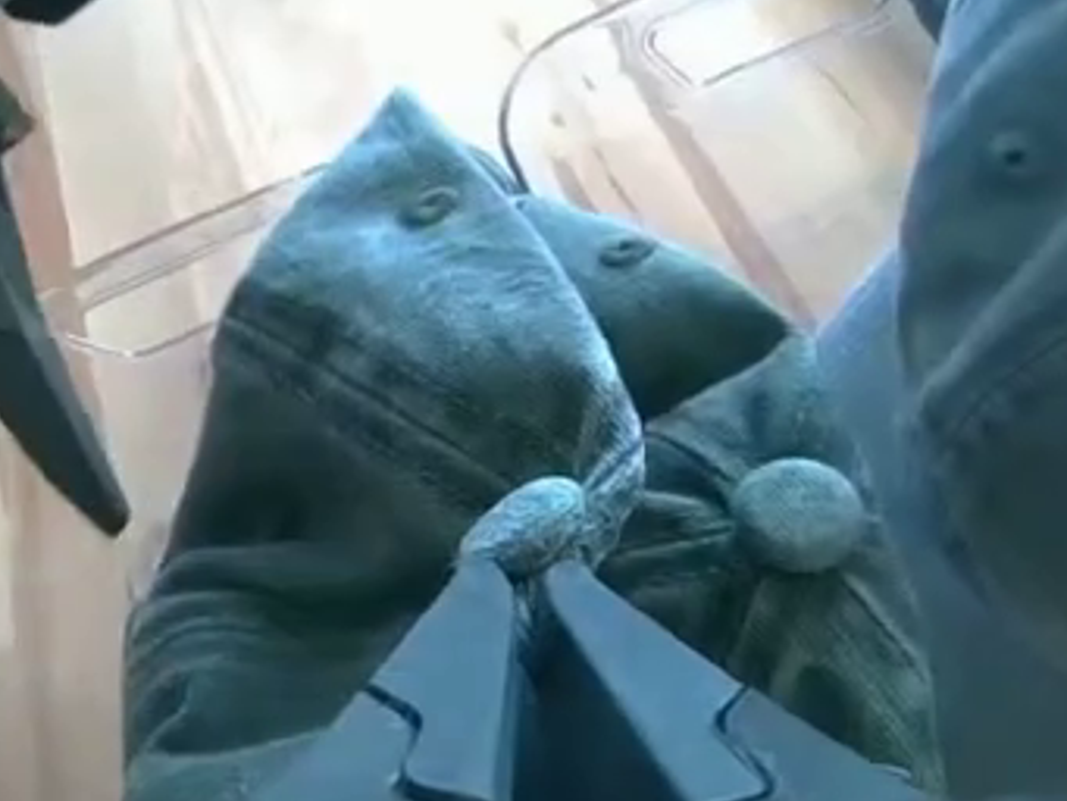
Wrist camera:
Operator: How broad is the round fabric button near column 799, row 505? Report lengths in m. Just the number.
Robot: 0.018
